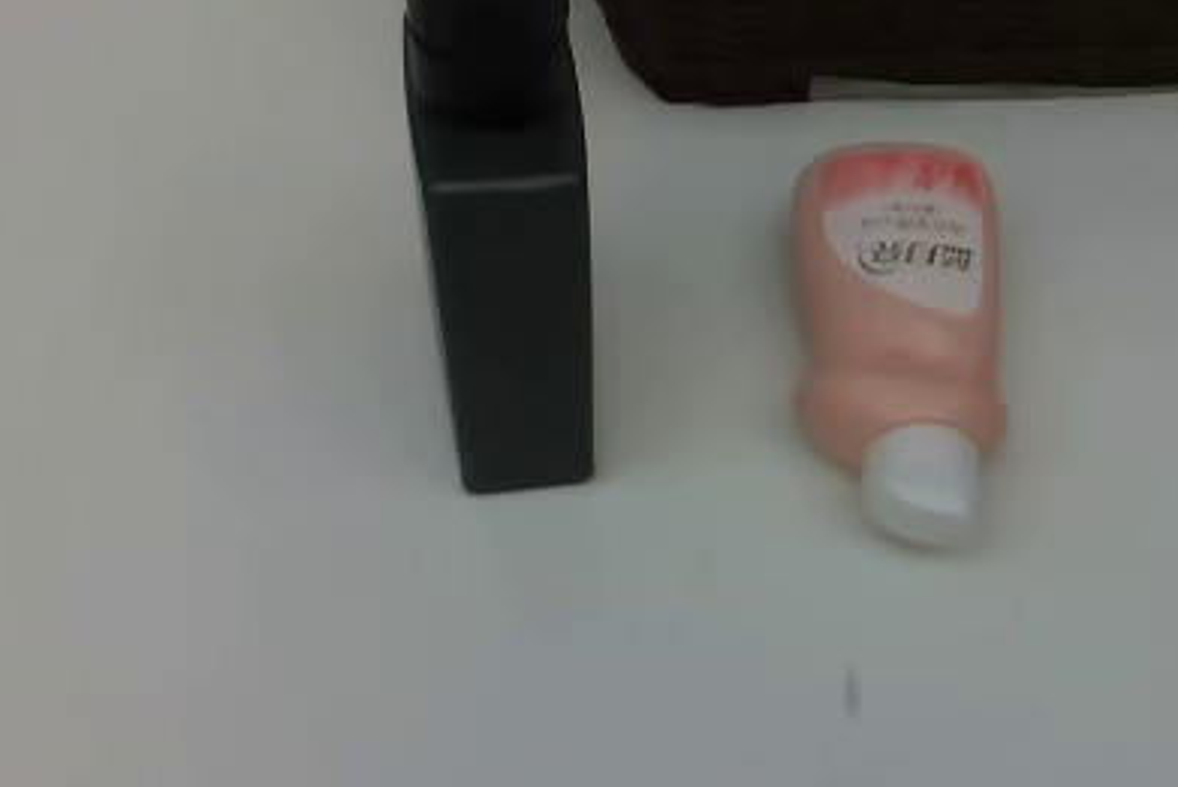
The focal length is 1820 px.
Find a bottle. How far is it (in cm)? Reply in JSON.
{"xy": [486, 1], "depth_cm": 35.2}
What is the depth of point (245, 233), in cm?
48.9
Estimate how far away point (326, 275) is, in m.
0.483
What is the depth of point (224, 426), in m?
0.453
